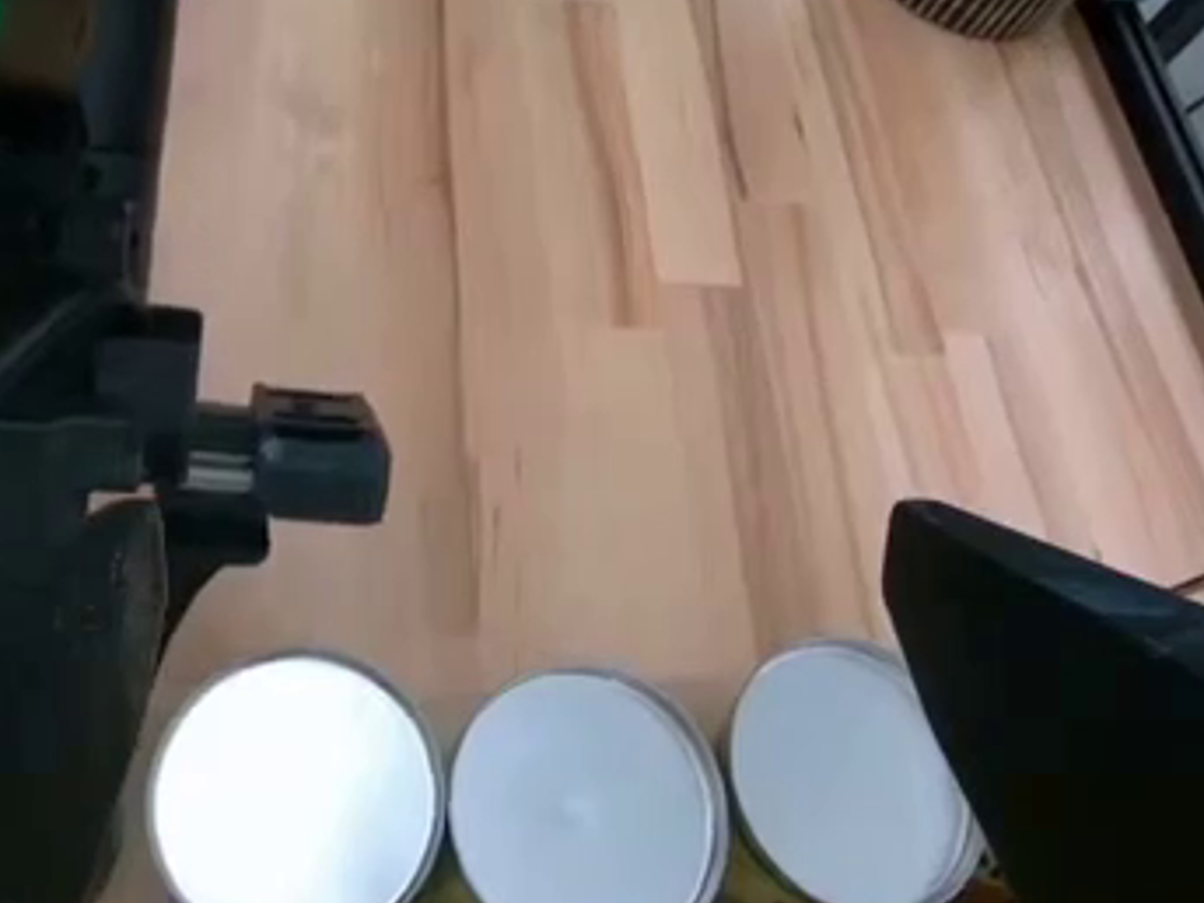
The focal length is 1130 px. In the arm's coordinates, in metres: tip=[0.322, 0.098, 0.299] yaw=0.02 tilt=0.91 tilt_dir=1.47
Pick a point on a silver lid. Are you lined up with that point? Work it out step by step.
Silver lid: at (845, 789)
Where the gripper would land, going straight down: (367, 814)
Gap right in the picture ~ 0.119 m
Gap up in the picture ~ 0.009 m
Picture right, in the arm's axes = (cos(yaw), sin(yaw)) = (cos(0.02), sin(0.02)) = (1.000, 0.020)
Picture up, in the arm's axes = (-sin(yaw), cos(yaw)) = (-0.020, 1.000)
Move = gap right * picture right + gap up * picture up = 0.119 * (1.000, 0.020) + 0.009 * (-0.020, 1.000) = (0.119, 0.011) m
New position = tip + move = (0.322, 0.098) + (0.119, 0.011) = (0.441, 0.109) m
Length of the move = sqrt(0.119**2 + 0.011**2) = 0.120 m
Lined up (within 0.02 m)? 0.120 >= 0.02, so no
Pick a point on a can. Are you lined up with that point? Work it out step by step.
Can: at (299, 771)
Where the gripper would land, going straight down: (367, 814)
Gap right in the picture ~ -0.017 m
Gap up in the picture ~ 0.008 m
Picture right, in the arm's axes = (cos(yaw), sin(yaw)) = (cos(0.02), sin(0.02)) = (1.000, 0.020)
Picture up, in the arm's axes = (-sin(yaw), cos(yaw)) = (-0.020, 1.000)
Move = gap right * picture right + gap up * picture up = -0.017 * (1.000, 0.020) + 0.008 * (-0.020, 1.000) = (-0.017, 0.008) m
New position = tip + move = (0.322, 0.098) + (-0.017, 0.008) = (0.305, 0.106) m
Length of the move = sqrt((-0.017)**2 + 0.008**2) = 0.019 m
Lined up (within 0.02 m)? 0.019 < 0.02, so yes
